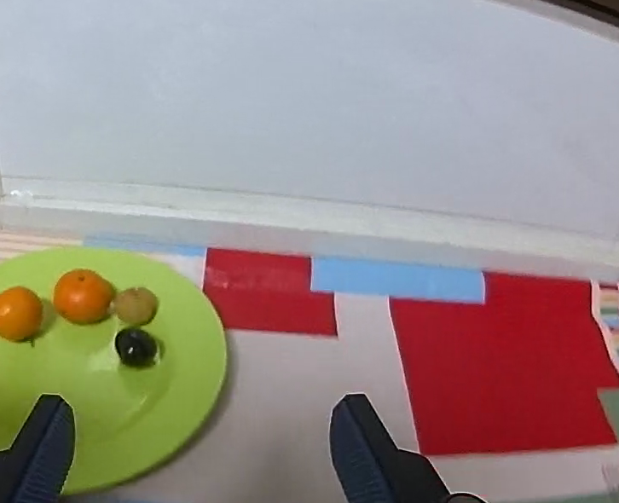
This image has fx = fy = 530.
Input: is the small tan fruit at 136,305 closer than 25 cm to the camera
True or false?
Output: false
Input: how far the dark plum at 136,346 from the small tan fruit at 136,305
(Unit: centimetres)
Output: I'd say 4.1 cm.
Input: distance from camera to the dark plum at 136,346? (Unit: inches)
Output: Its depth is about 12.2 in.
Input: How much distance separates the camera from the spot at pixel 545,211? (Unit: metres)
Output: The depth is 0.442 m.
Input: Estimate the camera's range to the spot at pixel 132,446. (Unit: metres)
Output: Close to 0.263 m.
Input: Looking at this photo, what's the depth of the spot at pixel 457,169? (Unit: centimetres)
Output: Approximately 41.4 cm.
